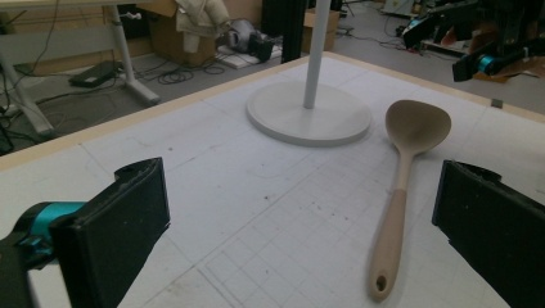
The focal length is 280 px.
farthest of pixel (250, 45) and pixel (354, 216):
pixel (250, 45)
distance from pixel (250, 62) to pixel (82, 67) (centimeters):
136.4
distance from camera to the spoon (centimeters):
33.1
